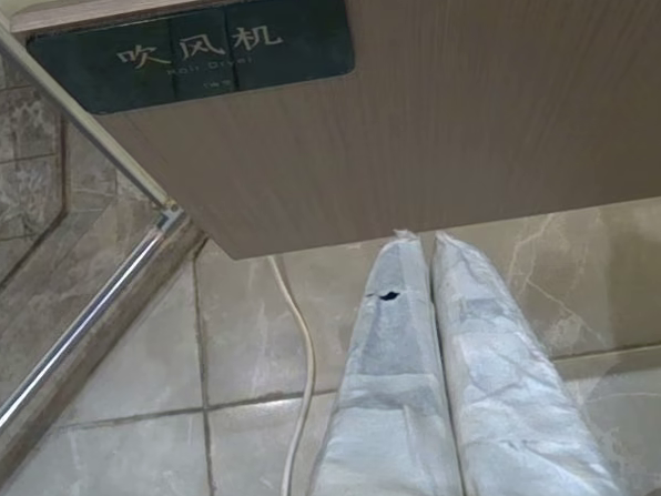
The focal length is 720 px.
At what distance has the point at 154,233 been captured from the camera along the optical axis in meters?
0.627

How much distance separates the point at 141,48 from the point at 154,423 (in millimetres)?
440

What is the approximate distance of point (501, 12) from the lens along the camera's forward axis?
0.790 ft

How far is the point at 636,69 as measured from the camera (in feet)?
0.921

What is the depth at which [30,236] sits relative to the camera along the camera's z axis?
653 millimetres

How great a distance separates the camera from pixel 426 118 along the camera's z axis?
0.299 meters

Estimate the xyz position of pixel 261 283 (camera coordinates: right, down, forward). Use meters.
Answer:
(-0.065, 0.035, 0.654)

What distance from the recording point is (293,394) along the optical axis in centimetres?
61.3

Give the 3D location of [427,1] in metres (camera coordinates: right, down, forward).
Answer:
(0.030, -0.077, 0.232)

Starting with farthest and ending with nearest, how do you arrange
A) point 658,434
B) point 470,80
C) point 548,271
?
point 548,271 > point 658,434 > point 470,80

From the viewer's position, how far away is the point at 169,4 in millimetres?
220

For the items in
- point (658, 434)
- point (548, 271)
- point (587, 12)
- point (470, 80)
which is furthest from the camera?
point (548, 271)

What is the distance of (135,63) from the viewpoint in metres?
0.240

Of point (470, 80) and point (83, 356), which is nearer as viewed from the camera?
point (470, 80)

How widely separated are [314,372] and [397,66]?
1.311ft

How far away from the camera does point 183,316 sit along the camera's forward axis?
64.5cm

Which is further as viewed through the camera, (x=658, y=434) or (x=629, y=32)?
(x=658, y=434)

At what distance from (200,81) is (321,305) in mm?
408

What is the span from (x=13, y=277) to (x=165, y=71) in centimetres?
46.0

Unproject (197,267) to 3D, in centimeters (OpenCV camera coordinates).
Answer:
(-12.3, 2.1, 66.3)

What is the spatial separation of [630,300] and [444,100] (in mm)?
407

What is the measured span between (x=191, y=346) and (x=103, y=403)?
0.087 meters

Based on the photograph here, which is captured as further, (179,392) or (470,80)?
(179,392)
